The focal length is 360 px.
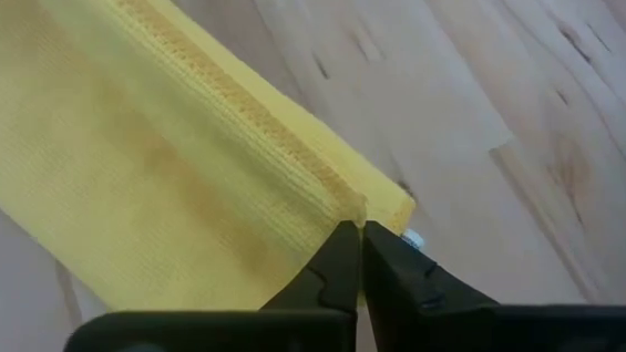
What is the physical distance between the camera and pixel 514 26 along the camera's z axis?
216mm

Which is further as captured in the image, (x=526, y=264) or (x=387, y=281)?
(x=526, y=264)

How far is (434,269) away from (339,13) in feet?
0.560

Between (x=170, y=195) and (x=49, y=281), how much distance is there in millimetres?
56

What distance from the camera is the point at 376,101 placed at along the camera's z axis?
0.186 m

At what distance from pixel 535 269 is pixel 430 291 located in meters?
0.135

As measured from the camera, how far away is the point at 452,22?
0.689 feet

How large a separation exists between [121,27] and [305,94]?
0.086 metres

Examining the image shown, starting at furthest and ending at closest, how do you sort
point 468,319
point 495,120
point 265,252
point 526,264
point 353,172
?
point 495,120 > point 526,264 > point 265,252 > point 353,172 > point 468,319

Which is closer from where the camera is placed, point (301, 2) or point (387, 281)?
point (387, 281)

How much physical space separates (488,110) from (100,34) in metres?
0.185

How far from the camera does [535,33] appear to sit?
0.216m

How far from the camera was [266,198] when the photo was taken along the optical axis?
12.5cm

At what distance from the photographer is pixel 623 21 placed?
0.752 feet

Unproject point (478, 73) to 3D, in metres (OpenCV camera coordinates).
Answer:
(0.094, -0.058, 0.200)

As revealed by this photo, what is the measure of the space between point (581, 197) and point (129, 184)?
21.7 centimetres

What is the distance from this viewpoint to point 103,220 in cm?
14.2

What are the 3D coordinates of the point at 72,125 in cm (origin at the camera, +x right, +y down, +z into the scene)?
(-9.9, -2.1, 14.9)

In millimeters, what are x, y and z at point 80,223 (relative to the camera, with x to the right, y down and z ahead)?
(-91, 18, 141)

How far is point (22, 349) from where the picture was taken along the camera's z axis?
133mm

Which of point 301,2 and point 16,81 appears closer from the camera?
point 16,81

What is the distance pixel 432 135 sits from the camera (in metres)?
0.183

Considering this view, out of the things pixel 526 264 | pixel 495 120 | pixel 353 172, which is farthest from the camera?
pixel 495 120
